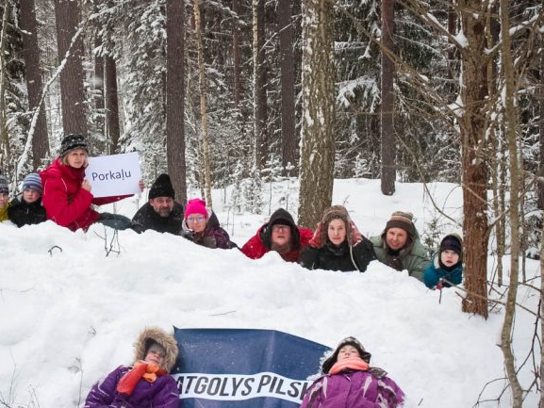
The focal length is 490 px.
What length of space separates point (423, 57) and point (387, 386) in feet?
40.6

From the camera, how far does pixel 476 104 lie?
352 centimetres

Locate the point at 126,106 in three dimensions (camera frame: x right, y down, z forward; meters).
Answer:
(-4.57, -3.06, 14.84)

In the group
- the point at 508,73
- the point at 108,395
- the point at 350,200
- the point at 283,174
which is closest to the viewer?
the point at 508,73

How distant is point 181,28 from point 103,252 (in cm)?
610

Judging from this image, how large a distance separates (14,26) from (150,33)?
3694mm

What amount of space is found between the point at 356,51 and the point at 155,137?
6.47 metres

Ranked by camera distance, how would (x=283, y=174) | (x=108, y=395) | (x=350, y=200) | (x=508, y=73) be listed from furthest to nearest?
(x=283, y=174) > (x=350, y=200) > (x=108, y=395) > (x=508, y=73)

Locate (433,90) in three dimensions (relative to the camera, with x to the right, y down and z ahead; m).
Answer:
(1.05, -0.75, 3.42)

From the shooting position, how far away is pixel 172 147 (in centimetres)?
971

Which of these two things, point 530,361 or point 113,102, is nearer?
point 530,361

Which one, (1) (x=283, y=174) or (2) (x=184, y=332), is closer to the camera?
(2) (x=184, y=332)

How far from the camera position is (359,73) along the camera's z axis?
14.9 m

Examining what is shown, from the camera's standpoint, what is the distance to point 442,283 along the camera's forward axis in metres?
4.76

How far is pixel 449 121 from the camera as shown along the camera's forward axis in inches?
141

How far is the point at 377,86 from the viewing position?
14.7 metres

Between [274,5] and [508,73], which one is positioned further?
[274,5]

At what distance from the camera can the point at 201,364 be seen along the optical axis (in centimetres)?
398

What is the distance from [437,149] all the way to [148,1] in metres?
11.1

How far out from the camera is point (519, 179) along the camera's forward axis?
9.13 feet

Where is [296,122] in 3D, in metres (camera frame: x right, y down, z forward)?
(0.78, -2.80, 17.09)

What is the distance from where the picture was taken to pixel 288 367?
13.1 ft

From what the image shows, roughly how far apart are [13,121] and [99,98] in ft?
22.4
